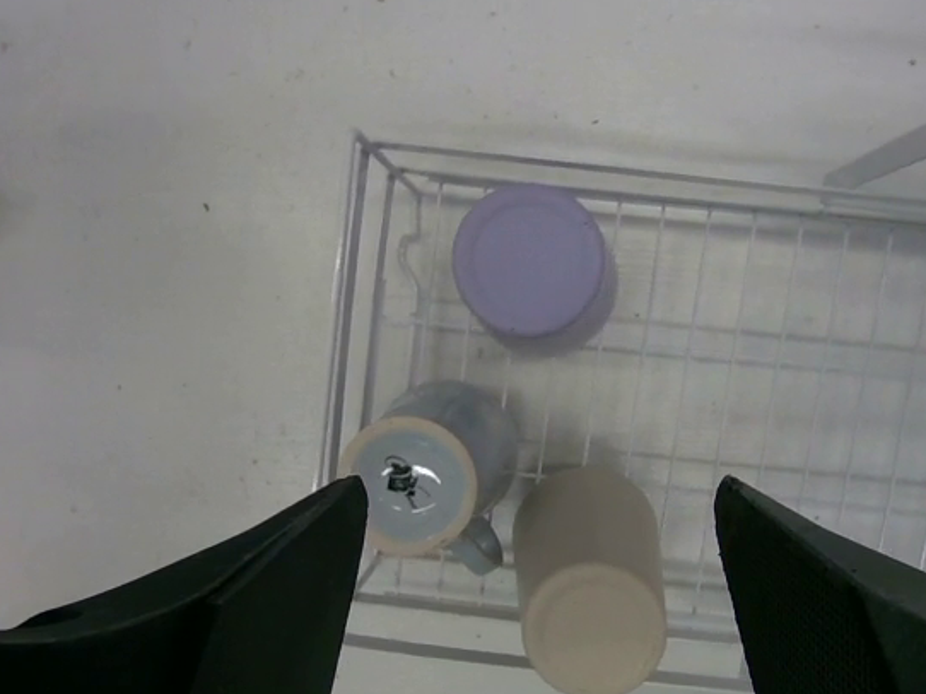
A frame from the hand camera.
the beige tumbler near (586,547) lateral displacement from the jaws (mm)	right by 21
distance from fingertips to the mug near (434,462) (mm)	169
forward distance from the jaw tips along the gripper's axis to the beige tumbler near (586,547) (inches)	2.1
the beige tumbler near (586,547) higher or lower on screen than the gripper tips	lower
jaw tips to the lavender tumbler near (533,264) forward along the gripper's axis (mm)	125
